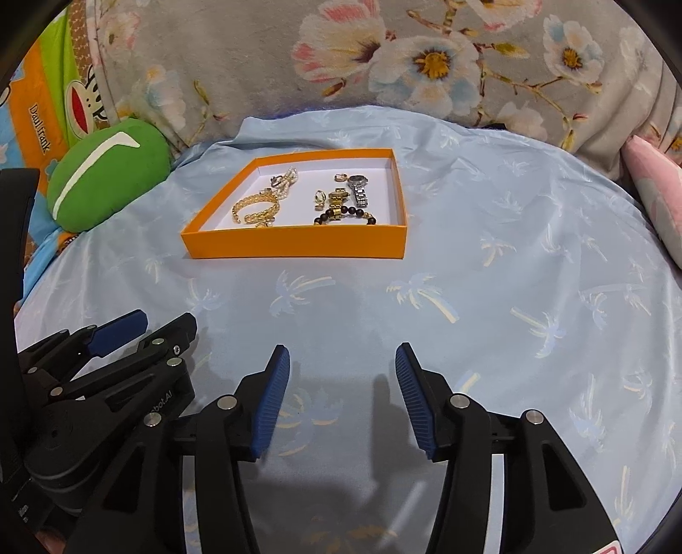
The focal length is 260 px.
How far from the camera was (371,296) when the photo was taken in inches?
7.28

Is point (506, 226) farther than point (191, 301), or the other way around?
point (506, 226)

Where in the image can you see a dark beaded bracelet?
(348,214)

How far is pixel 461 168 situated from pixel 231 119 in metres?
0.479

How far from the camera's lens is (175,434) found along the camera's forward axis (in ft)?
0.198

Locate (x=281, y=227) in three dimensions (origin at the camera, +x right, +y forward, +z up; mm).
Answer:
(-48, 201, 47)

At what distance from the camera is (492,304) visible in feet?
0.554

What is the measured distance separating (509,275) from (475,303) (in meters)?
0.050

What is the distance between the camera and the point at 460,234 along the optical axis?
0.229 m

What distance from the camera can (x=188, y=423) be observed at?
2.58 inches

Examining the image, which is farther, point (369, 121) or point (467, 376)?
point (369, 121)

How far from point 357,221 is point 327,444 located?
20.1 centimetres

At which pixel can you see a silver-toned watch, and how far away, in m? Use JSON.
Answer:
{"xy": [359, 190], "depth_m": 0.279}

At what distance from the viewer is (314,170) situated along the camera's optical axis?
35.9cm

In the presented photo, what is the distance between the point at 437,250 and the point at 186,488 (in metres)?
0.250

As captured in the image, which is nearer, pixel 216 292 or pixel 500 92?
pixel 216 292

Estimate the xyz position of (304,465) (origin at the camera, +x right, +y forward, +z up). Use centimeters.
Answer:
(-1.9, 10.7, -8.8)

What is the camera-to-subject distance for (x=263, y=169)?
1.193 feet

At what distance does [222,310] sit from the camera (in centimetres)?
18.5
